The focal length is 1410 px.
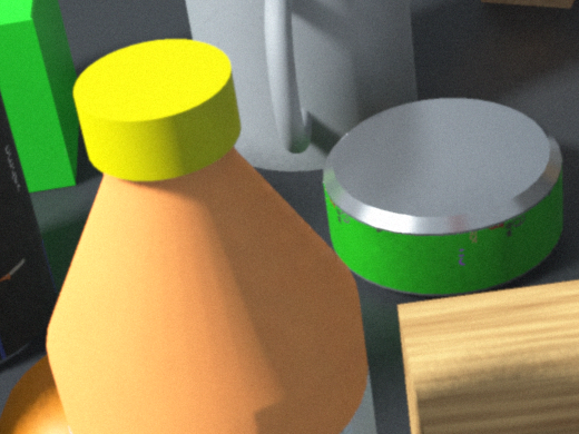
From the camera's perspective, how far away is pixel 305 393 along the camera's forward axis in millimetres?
274

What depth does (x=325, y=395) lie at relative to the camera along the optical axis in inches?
11.01

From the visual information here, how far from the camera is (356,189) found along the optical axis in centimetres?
49.6

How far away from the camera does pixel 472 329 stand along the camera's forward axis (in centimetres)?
39.3

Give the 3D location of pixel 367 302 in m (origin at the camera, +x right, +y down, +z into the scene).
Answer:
(0.028, 0.030, 0.500)

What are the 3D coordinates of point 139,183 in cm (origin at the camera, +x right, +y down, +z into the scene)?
(-2.8, -0.6, 26.1)

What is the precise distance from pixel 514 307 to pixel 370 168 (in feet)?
0.395

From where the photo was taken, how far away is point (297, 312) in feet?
0.900

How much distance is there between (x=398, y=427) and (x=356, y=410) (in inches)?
6.21

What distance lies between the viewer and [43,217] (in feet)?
1.872

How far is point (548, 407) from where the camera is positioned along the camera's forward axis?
0.365 metres

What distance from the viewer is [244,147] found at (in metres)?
0.579

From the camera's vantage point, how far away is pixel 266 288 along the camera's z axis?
27.0 cm

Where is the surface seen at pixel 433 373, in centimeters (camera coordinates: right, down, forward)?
(3.9, 4.2, 38.1)
